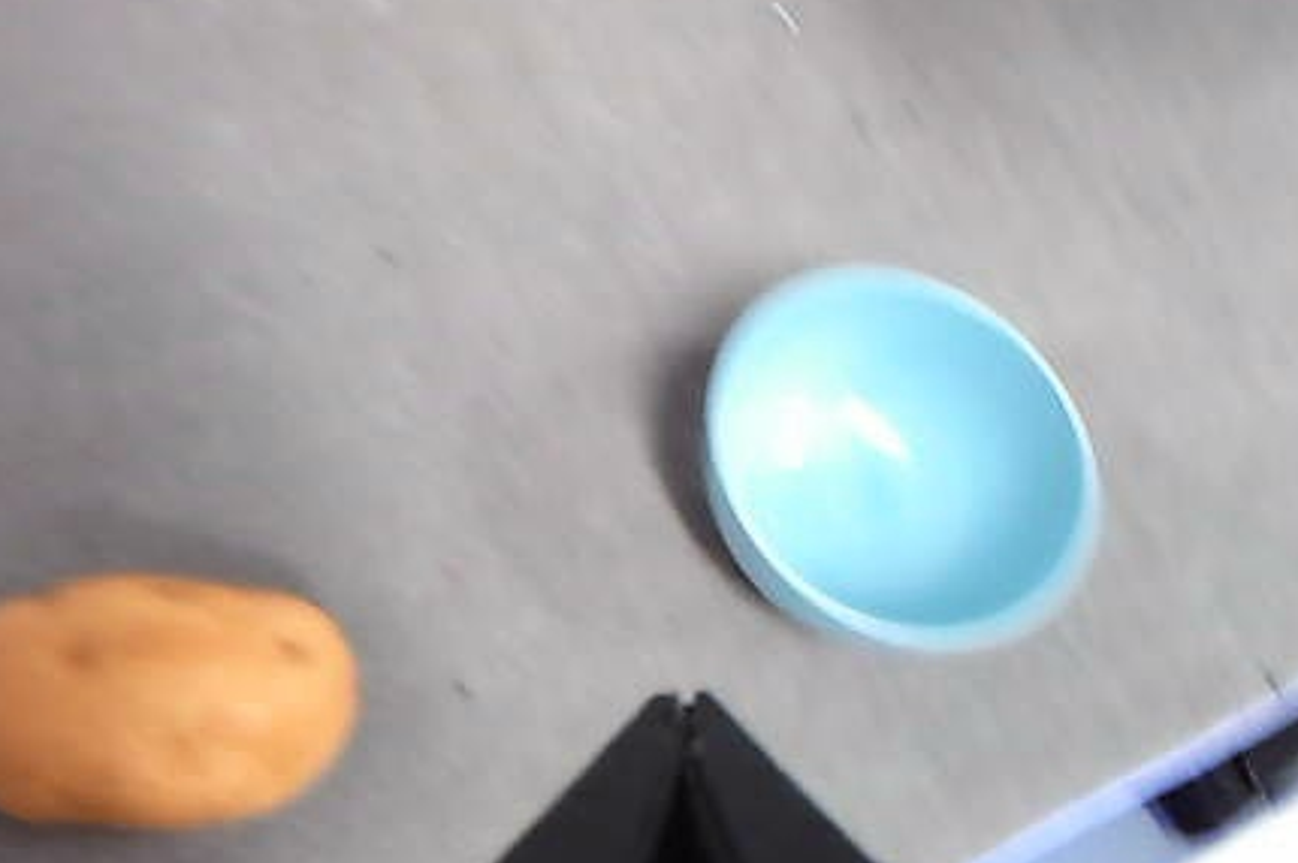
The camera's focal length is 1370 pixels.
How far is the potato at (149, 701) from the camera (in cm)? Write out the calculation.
True size ~ 5.9 cm
Opposite edges: (149, 574), (149, 828)
Size in the image = 828 - 574 = 254 px
Depth = focal length * true size / size in the image = 1370 * 5.9 / 254 = 31.8 cm
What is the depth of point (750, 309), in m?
0.470
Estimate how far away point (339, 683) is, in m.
0.342
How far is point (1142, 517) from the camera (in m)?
0.478
